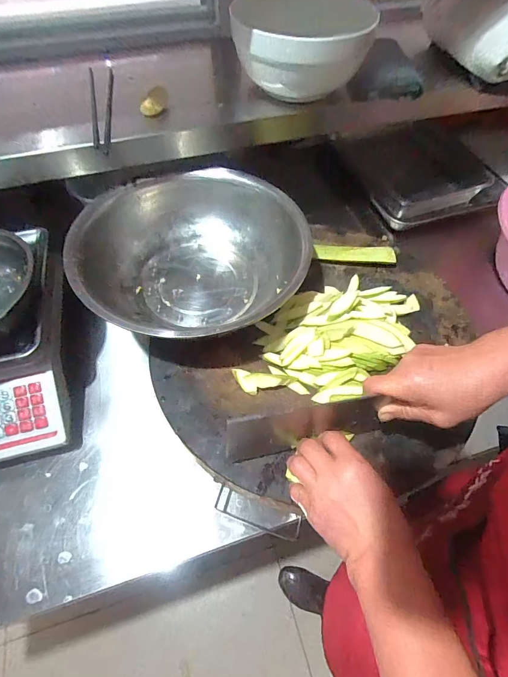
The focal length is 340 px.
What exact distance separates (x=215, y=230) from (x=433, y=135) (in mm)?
638

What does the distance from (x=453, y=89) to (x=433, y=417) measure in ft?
1.86

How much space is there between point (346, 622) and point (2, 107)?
114.0cm

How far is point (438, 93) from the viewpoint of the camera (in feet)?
1.89

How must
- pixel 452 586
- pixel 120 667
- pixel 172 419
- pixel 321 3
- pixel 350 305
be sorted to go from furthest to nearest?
pixel 120 667, pixel 321 3, pixel 350 305, pixel 172 419, pixel 452 586

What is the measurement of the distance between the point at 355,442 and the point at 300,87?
20.18 inches

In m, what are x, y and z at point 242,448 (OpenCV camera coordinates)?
(-0.014, 0.132, 0.411)

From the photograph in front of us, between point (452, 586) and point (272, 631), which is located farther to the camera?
point (272, 631)

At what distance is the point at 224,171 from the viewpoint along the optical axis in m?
0.56

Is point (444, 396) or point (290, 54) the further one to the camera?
point (290, 54)

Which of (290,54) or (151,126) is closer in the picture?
(290,54)

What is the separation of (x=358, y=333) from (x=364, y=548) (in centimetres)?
27.1

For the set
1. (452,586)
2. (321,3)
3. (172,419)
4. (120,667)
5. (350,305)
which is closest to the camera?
(452,586)

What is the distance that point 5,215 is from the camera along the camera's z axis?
0.53m

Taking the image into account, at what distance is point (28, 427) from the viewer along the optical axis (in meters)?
0.45

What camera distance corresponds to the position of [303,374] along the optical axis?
0.46 metres

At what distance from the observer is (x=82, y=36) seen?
26.72 inches

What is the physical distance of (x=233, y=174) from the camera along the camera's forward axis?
0.57m

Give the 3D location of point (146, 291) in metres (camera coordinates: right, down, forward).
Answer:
(-0.169, -0.074, 0.546)

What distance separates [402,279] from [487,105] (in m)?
0.37

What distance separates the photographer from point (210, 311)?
529 millimetres

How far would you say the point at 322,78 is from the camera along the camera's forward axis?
1.660 feet

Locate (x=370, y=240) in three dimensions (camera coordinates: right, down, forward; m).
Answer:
(0.222, -0.186, 0.657)
